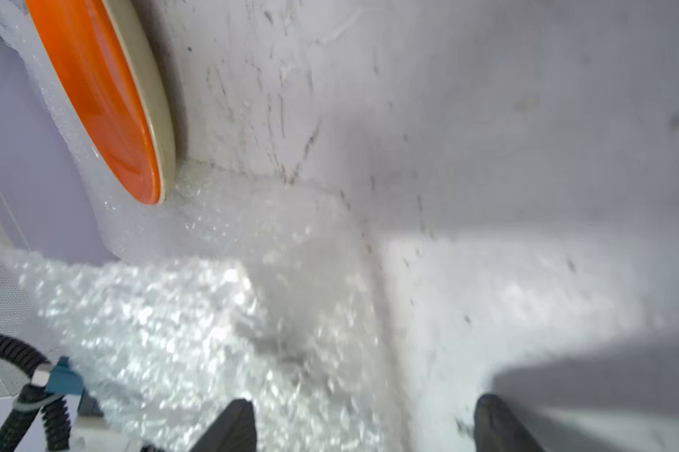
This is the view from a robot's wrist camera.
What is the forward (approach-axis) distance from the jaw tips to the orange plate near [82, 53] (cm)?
The orange plate near [82, 53] is 17.9 cm ahead.

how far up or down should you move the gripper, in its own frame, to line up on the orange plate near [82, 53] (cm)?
You'd move 6.9 cm up.

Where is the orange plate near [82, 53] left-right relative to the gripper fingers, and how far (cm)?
17.3 cm to the left, more or less.

